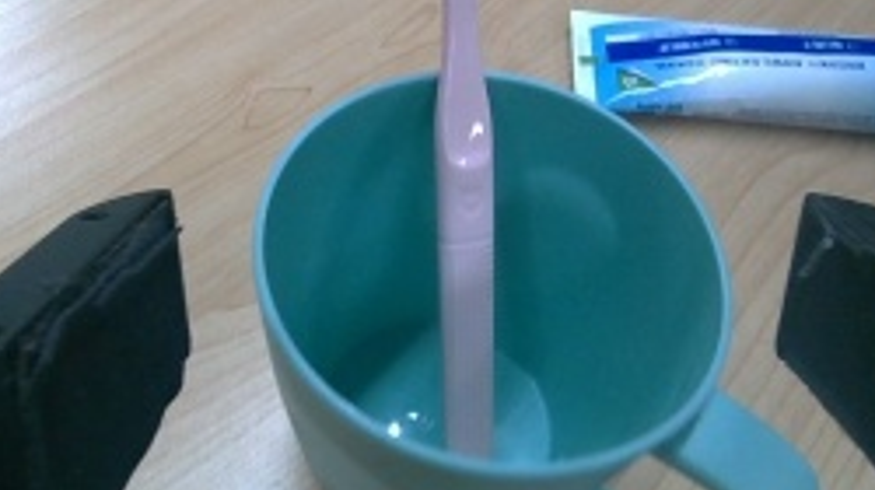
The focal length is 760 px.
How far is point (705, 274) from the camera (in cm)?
14.4
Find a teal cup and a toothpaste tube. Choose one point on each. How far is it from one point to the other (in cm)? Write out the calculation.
Teal cup: pixel (610, 264), depth ≈ 17.6 cm
Toothpaste tube: pixel (852, 82), depth ≈ 28.9 cm
Gap in the image plane ≈ 13.7 cm
Depth gap = 28.9 − 17.6 = 11.3 cm
Distance = √(gap in the image plane² + depth gap²) = √(13.7² + 11.3²) = 17.8 cm
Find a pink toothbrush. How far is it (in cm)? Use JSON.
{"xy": [467, 110], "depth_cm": 15.3}
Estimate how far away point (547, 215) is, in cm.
18.4
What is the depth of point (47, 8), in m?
0.29
